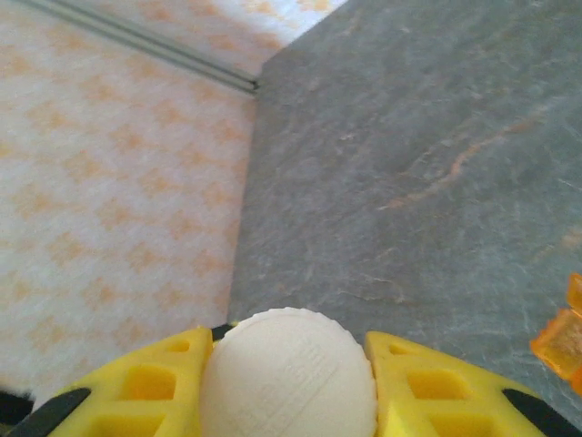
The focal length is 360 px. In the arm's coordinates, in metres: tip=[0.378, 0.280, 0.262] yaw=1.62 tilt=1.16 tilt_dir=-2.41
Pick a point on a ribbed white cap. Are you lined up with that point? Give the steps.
Ribbed white cap: at (289, 373)
Spot straight below the gripper: (296, 349)
Offset right in the picture ~ 0.018 m
Offset up in the picture ~ -0.004 m
Picture right, in the arm's axes = (cos(yaw), sin(yaw)) = (cos(1.62), sin(1.62)) = (-0.049, 0.999)
Picture up, in the arm's axes = (-sin(yaw), cos(yaw)) = (-0.999, -0.049)
Move = offset right * picture right + offset up * picture up = 0.018 * (-0.049, 0.999) + (-0.004) * (-0.999, -0.049) = (0.003, 0.018) m
New position = tip + move = (0.378, 0.280) + (0.003, 0.018) = (0.381, 0.298) m
Length of the move = sqrt(0.003**2 + 0.018**2) = 0.018 m
Lined up (within 0.02 m)? 0.018 < 0.02, so yes
